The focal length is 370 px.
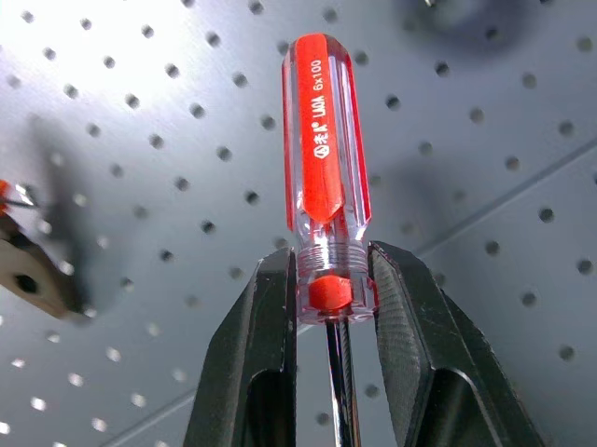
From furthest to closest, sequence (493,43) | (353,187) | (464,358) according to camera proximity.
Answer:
1. (493,43)
2. (353,187)
3. (464,358)

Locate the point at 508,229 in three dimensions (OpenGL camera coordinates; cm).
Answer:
(10.0, -0.1, -17.0)

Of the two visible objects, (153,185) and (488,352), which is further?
(153,185)

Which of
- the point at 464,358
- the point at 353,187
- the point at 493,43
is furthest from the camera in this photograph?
the point at 493,43

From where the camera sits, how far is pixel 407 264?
0.085 meters

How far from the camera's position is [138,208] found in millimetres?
198

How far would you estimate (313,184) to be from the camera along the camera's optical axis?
100 millimetres

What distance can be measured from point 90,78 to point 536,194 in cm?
23.9

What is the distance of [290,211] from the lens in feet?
0.343

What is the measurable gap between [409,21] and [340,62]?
0.099 meters

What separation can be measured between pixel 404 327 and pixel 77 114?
21.3cm

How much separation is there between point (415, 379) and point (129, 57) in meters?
0.215

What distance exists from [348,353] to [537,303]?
0.409ft

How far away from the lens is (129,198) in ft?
0.653

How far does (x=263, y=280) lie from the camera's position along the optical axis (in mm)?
81

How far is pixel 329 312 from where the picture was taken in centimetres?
8.6

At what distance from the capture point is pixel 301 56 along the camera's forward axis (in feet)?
0.364

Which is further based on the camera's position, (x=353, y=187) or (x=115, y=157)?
(x=115, y=157)

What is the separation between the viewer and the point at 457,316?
0.069 meters

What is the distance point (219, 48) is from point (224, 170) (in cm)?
6.6

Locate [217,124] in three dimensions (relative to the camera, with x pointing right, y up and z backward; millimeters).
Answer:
(-41, 54, -192)

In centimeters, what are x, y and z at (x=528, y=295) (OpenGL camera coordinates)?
(10.8, -3.2, -16.8)
